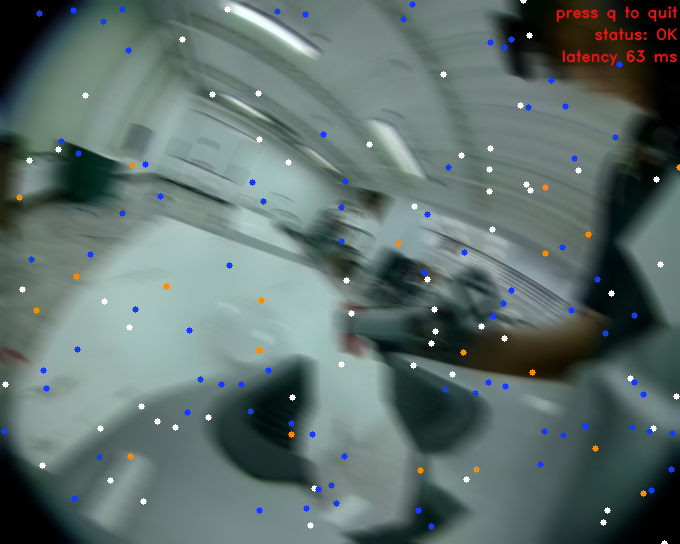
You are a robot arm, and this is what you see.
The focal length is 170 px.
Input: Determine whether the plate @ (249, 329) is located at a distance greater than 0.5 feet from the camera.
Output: yes
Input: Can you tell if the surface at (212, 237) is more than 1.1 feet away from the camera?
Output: yes
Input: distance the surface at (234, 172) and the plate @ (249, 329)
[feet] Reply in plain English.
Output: The surface at (234, 172) and the plate @ (249, 329) sit about 12.0 feet from each other.
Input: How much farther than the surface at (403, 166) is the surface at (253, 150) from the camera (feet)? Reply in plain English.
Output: Taking the surface at (403, 166) as the reference, the surface at (253, 150) is farther away by 3.1 feet.
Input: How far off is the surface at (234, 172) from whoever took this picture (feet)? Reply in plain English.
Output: From the viewpoint of this photo, the surface at (234, 172) is 8.8 feet away.
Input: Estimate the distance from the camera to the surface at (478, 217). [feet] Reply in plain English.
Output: The camera sees the surface at (478, 217) at a depth of 8.6 feet.
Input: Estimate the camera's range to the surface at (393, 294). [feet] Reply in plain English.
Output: Along the camera's viewing axis, the surface at (393, 294) is 11.4 feet out.
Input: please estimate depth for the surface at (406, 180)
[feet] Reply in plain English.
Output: From the look of it, the surface at (406, 180) is 12.3 feet from the camera.
